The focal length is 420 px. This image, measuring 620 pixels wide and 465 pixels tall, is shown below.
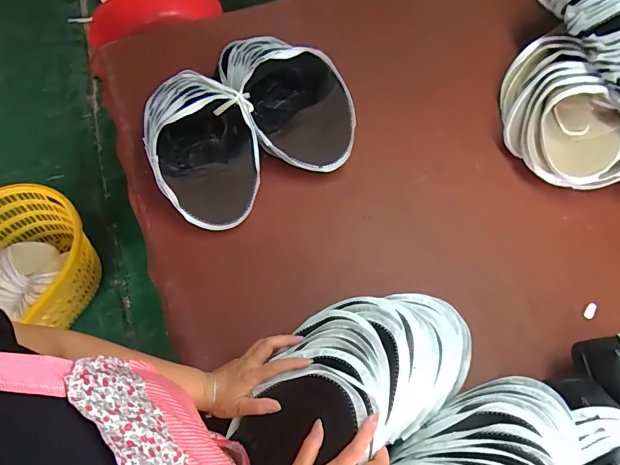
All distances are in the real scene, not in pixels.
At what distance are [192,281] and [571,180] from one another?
74.2 cm

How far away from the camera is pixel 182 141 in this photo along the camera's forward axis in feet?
2.824

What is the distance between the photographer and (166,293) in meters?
0.780

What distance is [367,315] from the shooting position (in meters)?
0.623

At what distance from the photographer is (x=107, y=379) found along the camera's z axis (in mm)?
284

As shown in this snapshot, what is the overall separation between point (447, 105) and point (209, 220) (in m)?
0.577

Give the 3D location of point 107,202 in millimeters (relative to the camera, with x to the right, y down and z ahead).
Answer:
(-823, -117, 1688)

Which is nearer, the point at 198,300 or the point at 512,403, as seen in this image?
the point at 512,403

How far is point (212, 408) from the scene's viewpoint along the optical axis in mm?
577

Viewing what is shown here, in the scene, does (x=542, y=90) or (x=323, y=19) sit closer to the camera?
(x=542, y=90)

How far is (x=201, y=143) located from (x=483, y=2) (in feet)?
2.560

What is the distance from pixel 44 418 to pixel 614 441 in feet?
2.158

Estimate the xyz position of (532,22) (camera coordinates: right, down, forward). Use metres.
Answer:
(0.505, -0.474, 1.058)

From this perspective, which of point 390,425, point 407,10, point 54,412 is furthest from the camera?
point 407,10

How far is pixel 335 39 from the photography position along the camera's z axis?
115.2cm

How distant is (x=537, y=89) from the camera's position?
0.848m

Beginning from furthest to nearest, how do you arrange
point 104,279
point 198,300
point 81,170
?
point 81,170
point 104,279
point 198,300

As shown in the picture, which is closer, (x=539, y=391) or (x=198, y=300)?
(x=539, y=391)

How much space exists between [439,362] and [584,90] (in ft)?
1.844

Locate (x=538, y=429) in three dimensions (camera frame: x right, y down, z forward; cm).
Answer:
(29.7, 25.8, 54.4)

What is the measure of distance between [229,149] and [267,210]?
0.140 metres

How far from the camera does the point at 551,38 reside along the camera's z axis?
0.888m

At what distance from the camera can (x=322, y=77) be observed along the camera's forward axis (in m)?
0.877
